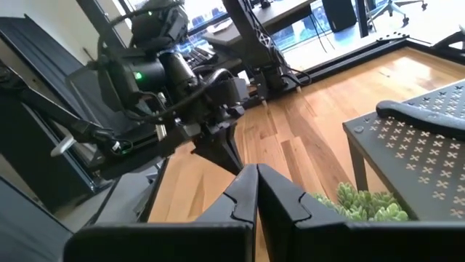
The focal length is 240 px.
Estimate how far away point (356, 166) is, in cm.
31.0
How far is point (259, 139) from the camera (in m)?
0.575
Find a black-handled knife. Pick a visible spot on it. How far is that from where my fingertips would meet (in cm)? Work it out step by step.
Where the fingertips would meet: pixel (260, 171), depth ≈ 10.9 cm
Black-handled knife: pixel (433, 122), depth ≈ 21.2 cm
Ahead = object depth - fingertip depth = 21.2 - 10.9 = 10.3 cm
Right of the fingertips ≈ 16.8 cm
Down from the fingertips ≈ -2.6 cm
Total distance = √(ahead² + right² + down²) = √(10.3² + 16.8² + (-2.6)²) = 19.9 cm
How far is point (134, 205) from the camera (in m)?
2.067
